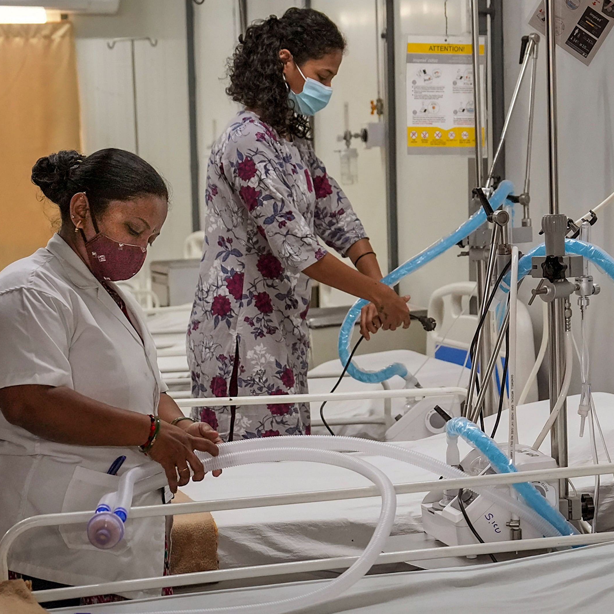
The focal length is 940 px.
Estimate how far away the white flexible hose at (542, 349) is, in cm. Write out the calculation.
Edge pixels: (547, 304), (519, 405)
Real size: about 22.4 cm
Size in pixels = sqrt((547 - 519)^2 + (405 - 304)^2) = 105 px
Distance = focal length * real size / size in pixels = 940 * 22.4 / 105 = 200.5 cm
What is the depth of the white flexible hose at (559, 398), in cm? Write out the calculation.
Edge pixels: (571, 331), (535, 450)
Real size: about 24.8 cm
Size in pixels = sqrt((571 - 535)^2 + (450 - 331)^2) = 124 px
Distance = focal length * real size / size in pixels = 940 * 24.8 / 124 = 188.0 cm
